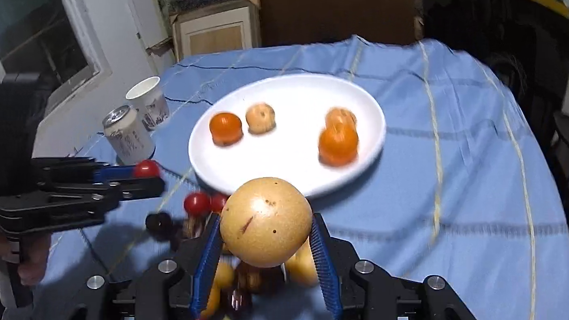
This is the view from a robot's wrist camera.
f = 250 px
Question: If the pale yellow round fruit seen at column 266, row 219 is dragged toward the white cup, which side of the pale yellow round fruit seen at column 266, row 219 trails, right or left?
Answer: right

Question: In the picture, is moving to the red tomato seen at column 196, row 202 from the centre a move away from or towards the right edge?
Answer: away from

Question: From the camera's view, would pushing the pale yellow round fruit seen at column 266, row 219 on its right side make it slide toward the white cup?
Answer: yes

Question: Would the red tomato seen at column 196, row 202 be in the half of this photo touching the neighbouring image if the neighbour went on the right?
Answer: no

